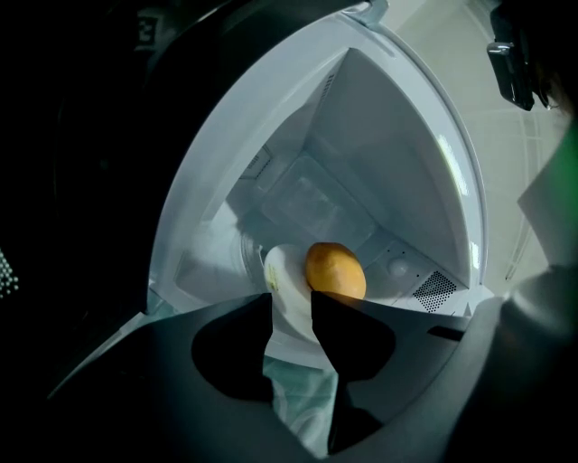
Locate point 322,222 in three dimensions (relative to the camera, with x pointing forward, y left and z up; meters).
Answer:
(0.294, -0.074, 0.015)

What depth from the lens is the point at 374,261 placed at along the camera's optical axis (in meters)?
0.254

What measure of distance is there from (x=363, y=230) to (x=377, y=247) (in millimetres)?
53

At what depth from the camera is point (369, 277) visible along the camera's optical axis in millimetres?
238

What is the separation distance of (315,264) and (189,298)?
0.109 metres

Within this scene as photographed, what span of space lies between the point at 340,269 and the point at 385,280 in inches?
6.36

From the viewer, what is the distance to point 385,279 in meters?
0.210

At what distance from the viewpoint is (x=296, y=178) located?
0.265 metres

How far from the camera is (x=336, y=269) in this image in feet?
0.401

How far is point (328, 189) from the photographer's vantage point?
27.1 cm

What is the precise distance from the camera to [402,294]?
0.558 feet

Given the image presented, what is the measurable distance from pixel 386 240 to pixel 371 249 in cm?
4.0

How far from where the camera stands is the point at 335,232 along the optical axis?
303mm

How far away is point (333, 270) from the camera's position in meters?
0.122

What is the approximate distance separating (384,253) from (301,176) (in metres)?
0.233

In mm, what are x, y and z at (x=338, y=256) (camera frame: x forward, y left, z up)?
(128, -48, -27)

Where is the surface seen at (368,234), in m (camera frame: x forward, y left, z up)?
(0.304, -0.191, -0.014)
